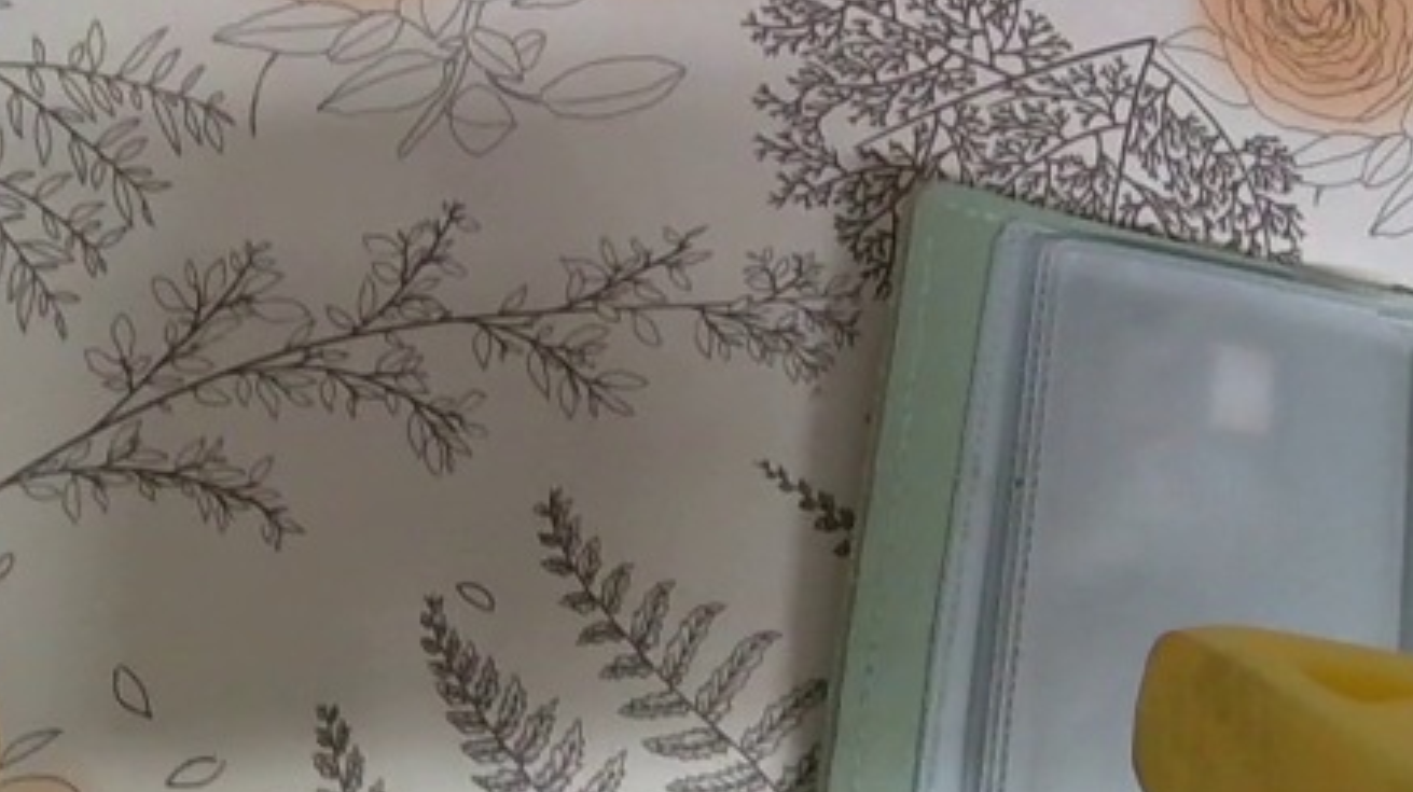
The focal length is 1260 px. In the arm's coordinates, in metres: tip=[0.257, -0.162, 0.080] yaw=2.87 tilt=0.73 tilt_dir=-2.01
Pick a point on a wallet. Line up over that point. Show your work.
Wallet: at (1146, 441)
Spot straight below the gripper: (532, 631)
Offset right in the image ≈ 0.078 m
Offset up in the image ≈ 0.023 m
Image right, in the arm's axes = (cos(yaw), sin(yaw)) = (cos(2.87), sin(2.87)) = (-0.963, 0.268)
Image up, in the arm's axes = (-sin(yaw), cos(yaw)) = (-0.268, -0.963)
Move = offset right * image right + offset up * image up = 0.078 * (-0.963, 0.268) + 0.023 * (-0.268, -0.963) = (-0.081, -0.001) m
New position = tip + move = (0.257, -0.162) + (-0.081, -0.001) = (0.176, -0.163) m
Distance to move = sqrt((-0.081)^2 + (-0.001)^2) = 0.081 m
Lined up before the move (within 0.02 m)? 0.081 >= 0.02, so no
